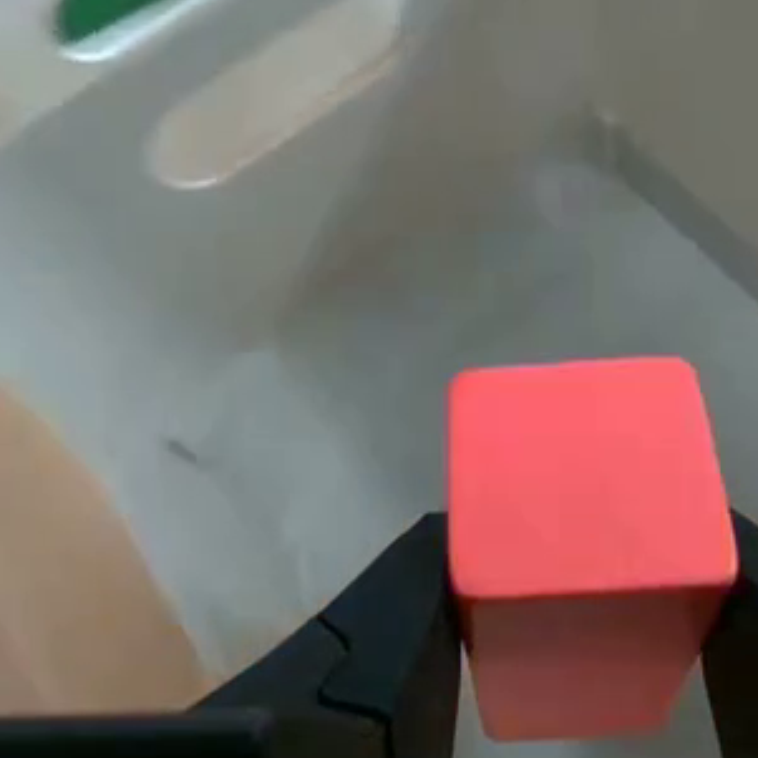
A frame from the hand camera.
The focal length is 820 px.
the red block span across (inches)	1.1
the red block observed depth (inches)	3.4
